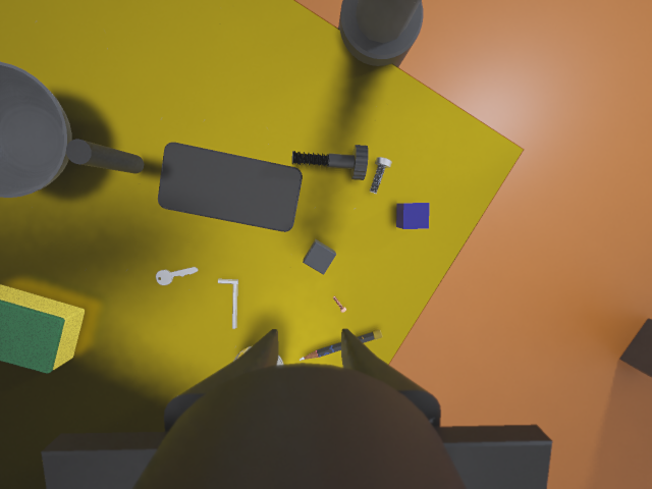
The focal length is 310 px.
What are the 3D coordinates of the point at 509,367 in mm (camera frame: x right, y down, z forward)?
(817, 546, 1382)

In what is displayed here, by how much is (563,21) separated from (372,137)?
1.408 meters

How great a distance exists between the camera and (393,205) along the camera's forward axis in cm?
38.0

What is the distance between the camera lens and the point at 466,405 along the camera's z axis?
1398 mm

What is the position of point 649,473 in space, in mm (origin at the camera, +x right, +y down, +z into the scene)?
(1542, 1091, 1483)

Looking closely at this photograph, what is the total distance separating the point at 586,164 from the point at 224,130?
151.3cm

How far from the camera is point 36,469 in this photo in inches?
15.98

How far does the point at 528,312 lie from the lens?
1352mm

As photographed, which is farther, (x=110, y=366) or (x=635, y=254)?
(x=635, y=254)

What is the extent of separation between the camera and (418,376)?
1.370 meters

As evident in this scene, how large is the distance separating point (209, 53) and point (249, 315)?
1.011ft

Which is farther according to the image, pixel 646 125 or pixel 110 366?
pixel 646 125

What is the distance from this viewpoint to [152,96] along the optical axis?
353mm

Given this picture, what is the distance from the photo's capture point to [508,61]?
1.213 metres

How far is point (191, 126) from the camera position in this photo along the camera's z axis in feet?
1.177

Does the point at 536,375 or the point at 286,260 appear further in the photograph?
the point at 536,375

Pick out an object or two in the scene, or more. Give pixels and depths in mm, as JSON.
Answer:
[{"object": "hex key", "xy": [233, 299], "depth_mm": 382}, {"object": "bolt", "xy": [338, 160], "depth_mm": 344}, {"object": "phone", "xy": [228, 186], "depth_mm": 361}, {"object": "block", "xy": [319, 257], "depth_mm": 356}, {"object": "pencil", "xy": [337, 346], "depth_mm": 391}]

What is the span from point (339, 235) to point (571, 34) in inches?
58.56
